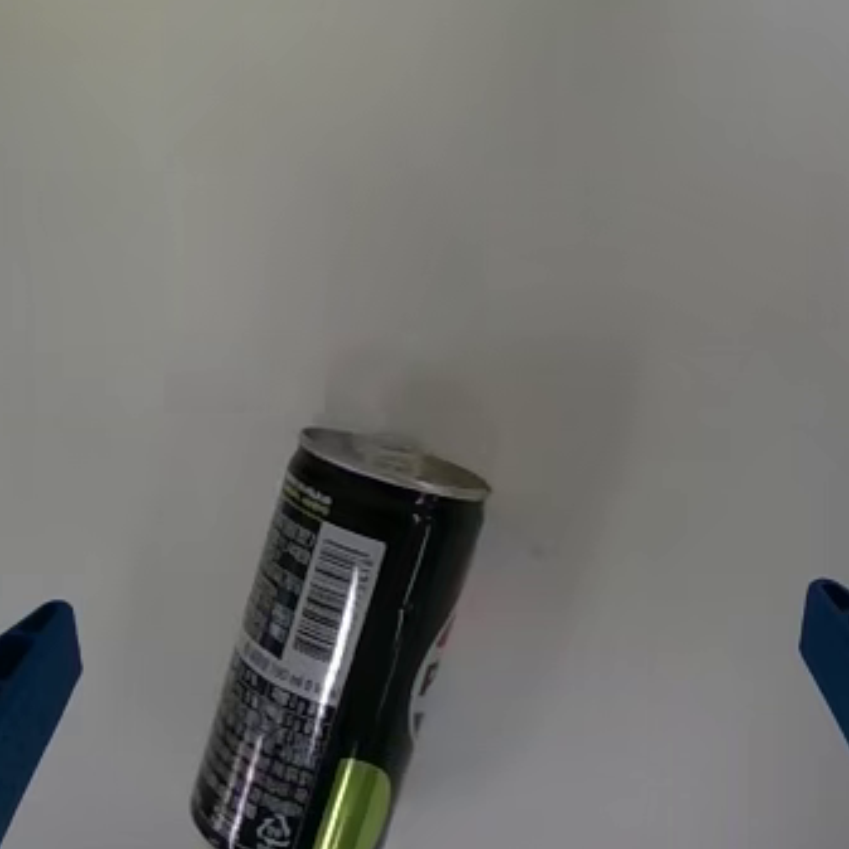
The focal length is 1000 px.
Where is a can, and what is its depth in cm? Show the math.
Location: (341, 658)
Endpoints: (241, 633), (426, 690)
Size in the image = sqrt((426 - 241)^2 + (690 - 633)^2) = 194 px
Actual size ≈ 4.7 cm
Distance = focal length * actual size / size in the image = 1000 * 4.7 / 194 = 24.2 cm
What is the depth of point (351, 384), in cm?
28.4
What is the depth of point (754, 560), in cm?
26.0
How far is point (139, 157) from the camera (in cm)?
30.1
